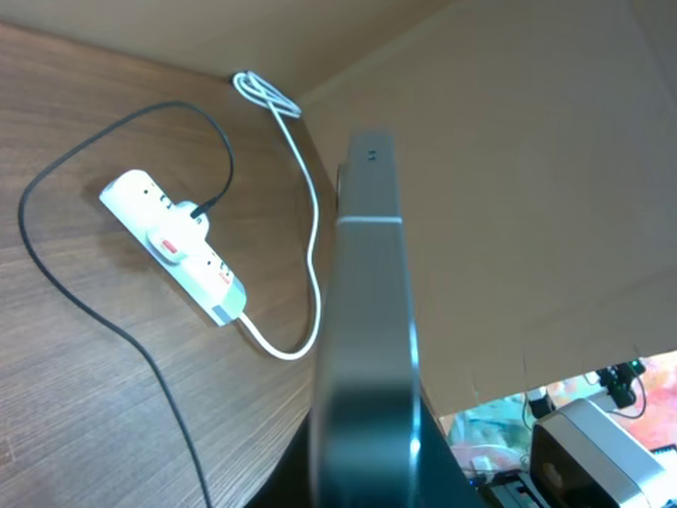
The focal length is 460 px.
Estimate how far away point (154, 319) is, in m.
0.48
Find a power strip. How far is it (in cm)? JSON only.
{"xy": [169, 233], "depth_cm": 47.7}
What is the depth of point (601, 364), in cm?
91.5
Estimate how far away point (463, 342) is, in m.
0.99
